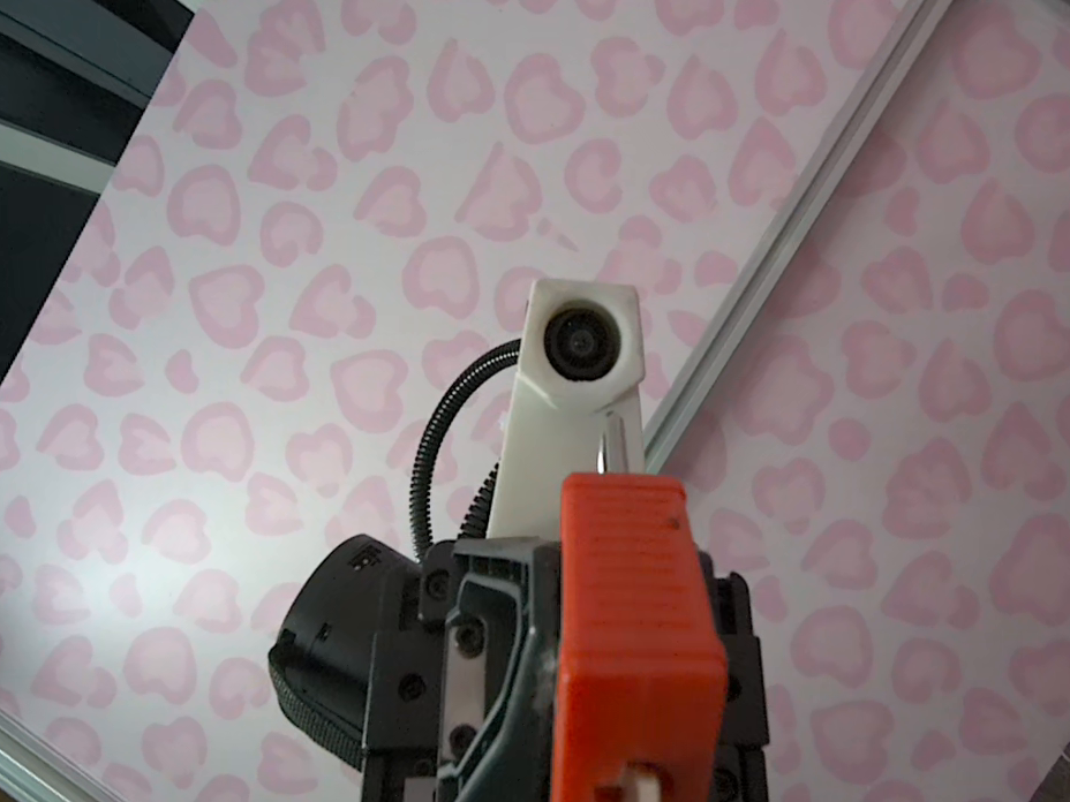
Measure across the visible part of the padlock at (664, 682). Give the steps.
Physical size ≈ 2.0 cm
Opposite edges: (561, 679), (728, 685)
Apparent size = √((728 − 561)² + (685 − 679)²) = 167 px
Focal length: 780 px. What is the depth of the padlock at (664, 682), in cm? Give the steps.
Distance from the camera = focal length × physical size / apparent size = 780 × 2.0 / 167 = 9.3 cm
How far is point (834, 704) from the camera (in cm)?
68.8
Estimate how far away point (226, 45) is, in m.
0.700
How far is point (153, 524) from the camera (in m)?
0.723
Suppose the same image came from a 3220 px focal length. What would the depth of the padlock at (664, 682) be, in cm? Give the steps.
Distance from the camera = focal length × physical size / apparent size = 3220 × 2.0 / 167 = 38.6 cm
